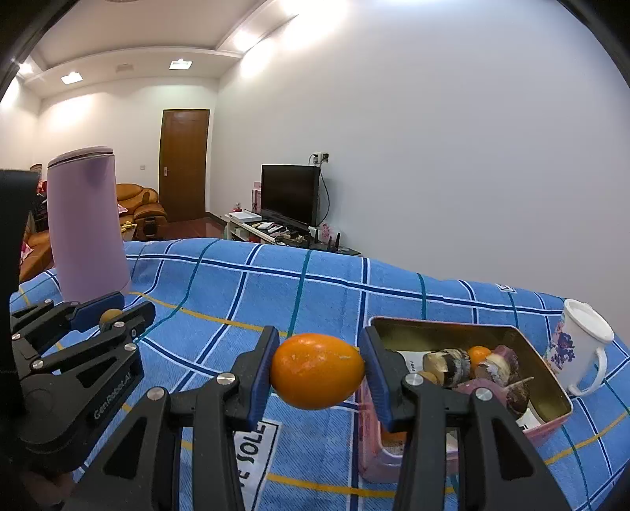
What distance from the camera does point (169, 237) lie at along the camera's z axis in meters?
3.072

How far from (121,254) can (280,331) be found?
0.912 feet

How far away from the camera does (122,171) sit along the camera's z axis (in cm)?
282.1

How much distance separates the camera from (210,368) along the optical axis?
0.205 m

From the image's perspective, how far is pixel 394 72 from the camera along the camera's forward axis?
42.26 inches

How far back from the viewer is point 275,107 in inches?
81.02

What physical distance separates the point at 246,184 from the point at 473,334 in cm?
295.9

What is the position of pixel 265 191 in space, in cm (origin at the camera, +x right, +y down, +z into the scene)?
(-47.8, -74.3, 213.6)

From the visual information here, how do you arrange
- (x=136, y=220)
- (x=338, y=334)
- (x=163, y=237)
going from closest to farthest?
1. (x=338, y=334)
2. (x=136, y=220)
3. (x=163, y=237)

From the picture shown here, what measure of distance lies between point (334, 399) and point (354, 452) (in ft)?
0.325

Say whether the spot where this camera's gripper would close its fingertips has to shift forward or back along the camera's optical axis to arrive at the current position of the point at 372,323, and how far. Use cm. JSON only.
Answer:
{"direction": "forward", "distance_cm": 10.1}

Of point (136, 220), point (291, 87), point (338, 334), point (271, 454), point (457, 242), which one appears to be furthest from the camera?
point (136, 220)

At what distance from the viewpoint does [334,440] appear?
150 millimetres

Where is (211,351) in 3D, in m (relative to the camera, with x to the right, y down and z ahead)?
(-0.111, 0.085, 0.226)

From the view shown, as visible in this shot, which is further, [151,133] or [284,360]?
[151,133]

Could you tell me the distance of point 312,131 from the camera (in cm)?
173.4

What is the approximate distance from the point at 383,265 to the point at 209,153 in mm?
4583

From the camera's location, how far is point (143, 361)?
7.33 inches

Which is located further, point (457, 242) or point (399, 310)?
point (457, 242)

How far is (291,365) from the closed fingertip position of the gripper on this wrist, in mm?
39

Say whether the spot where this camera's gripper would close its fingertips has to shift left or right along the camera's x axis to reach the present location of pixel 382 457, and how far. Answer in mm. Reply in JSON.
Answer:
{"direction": "right", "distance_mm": 36}

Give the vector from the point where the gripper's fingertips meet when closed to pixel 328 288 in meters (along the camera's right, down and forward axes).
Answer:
(0.013, -0.015, 0.169)

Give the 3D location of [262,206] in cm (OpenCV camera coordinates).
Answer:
(-53.0, -61.4, 222.8)

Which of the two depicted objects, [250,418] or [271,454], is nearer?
[250,418]

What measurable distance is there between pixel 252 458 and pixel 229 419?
0.347 feet

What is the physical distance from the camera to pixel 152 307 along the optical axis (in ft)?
0.486

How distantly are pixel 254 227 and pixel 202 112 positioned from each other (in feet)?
10.719
